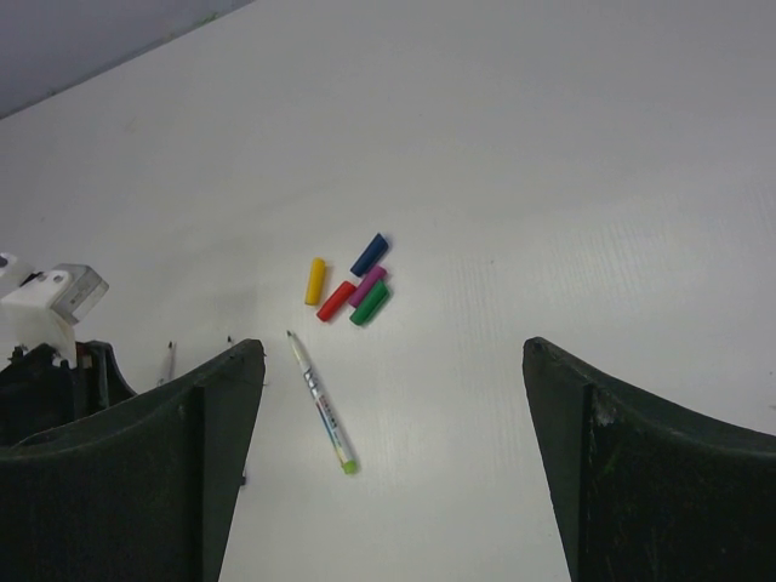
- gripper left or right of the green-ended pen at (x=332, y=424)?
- Right
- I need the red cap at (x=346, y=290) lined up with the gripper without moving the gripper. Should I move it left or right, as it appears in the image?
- Right
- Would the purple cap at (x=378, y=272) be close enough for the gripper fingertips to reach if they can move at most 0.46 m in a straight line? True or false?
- True
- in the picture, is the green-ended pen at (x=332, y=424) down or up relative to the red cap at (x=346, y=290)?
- Down
